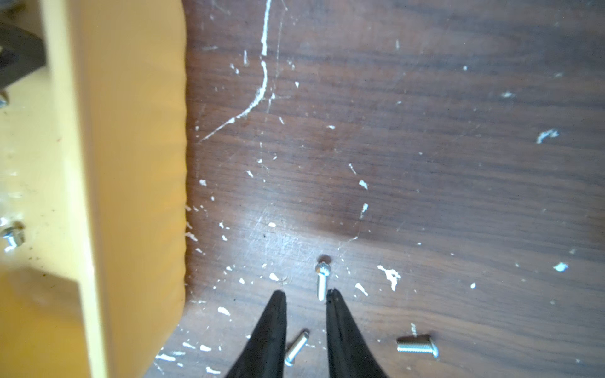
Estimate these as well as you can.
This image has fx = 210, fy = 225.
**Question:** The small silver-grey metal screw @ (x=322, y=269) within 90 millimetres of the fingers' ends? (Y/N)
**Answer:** Y.

